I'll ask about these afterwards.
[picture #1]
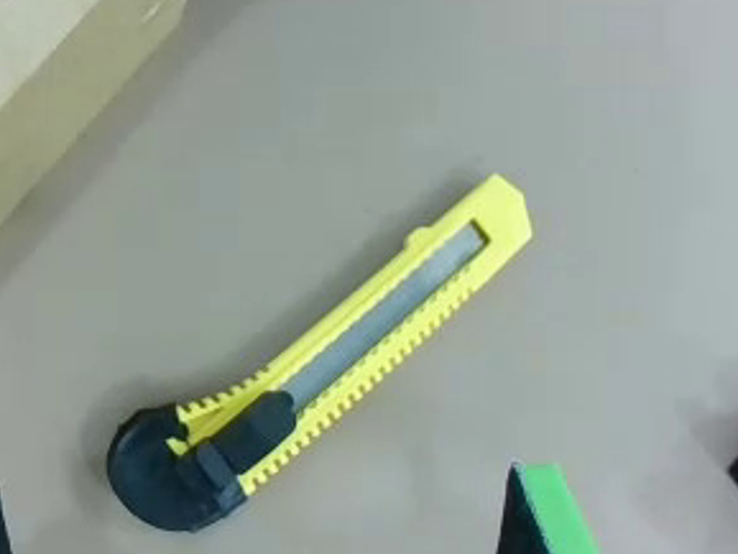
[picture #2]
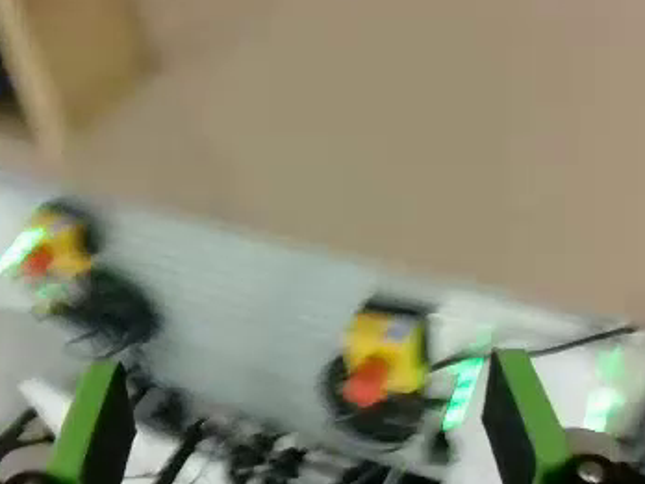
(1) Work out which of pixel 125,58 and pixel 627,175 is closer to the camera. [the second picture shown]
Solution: Pixel 627,175 is closest.
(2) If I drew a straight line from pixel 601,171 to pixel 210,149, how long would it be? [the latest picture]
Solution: About 26.8 cm apart.
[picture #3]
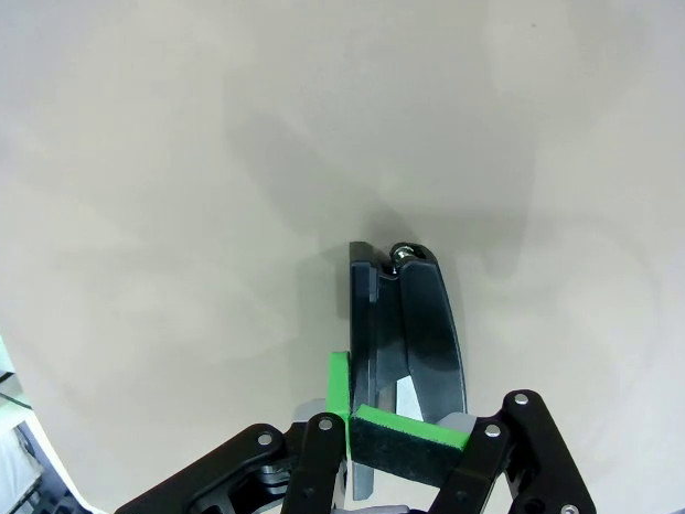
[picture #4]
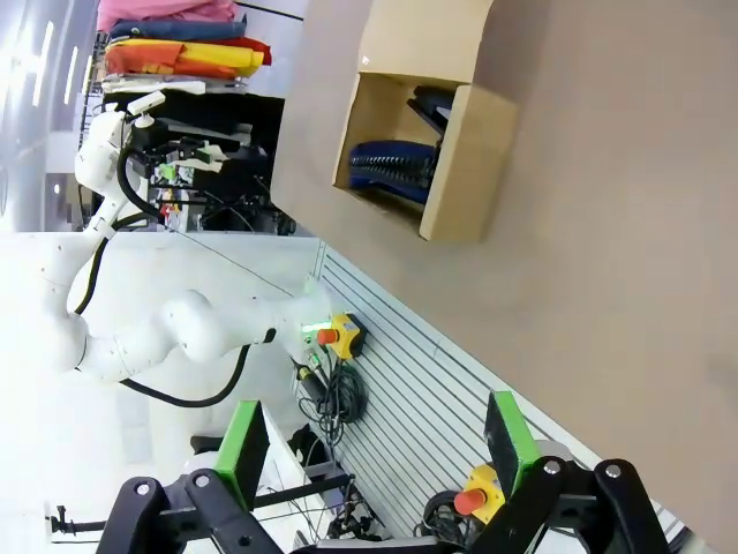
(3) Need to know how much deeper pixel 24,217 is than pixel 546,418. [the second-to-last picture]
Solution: Around 9.2 cm deeper.
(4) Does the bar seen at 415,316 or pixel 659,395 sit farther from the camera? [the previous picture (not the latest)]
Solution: pixel 659,395
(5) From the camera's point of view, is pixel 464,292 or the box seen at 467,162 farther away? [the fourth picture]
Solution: Pixel 464,292 is more distant.
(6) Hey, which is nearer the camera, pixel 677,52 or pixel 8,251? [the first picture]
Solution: It looks like pixel 8,251 is nearer.
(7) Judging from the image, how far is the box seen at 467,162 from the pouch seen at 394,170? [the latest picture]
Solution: About 8.9 cm apart.
